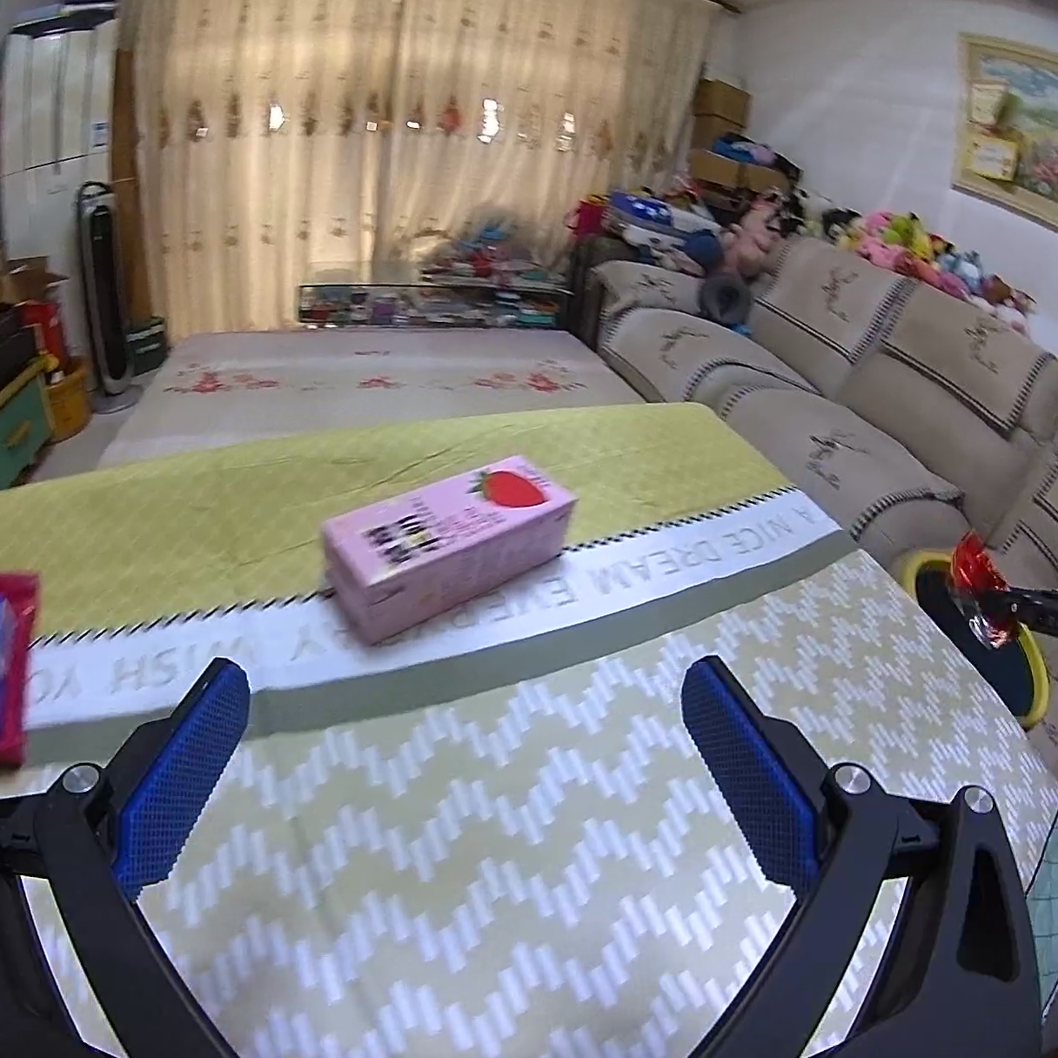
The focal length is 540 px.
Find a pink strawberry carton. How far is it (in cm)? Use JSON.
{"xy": [447, 547], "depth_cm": 23.4}
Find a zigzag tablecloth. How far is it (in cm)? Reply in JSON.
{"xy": [465, 860], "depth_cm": 15.8}
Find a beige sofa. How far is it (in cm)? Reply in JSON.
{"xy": [856, 382], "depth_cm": 140.2}
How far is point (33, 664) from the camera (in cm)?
19.0
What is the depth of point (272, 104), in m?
1.824
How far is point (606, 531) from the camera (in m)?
0.313
